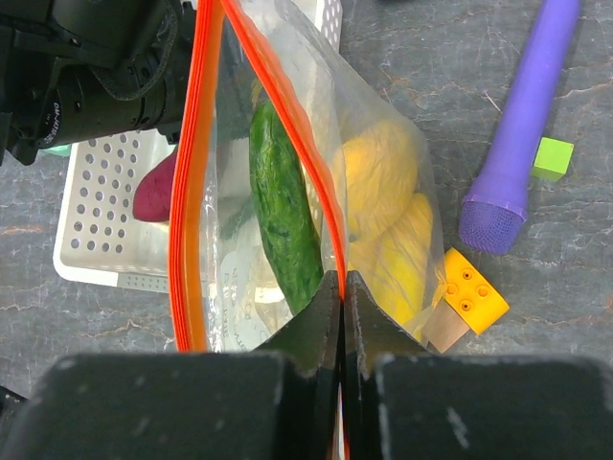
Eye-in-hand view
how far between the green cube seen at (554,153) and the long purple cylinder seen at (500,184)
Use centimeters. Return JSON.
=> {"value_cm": 5}
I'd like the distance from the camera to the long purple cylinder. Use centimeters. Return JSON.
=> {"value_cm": 31}
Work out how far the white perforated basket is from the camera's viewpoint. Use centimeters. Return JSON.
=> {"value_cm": 38}
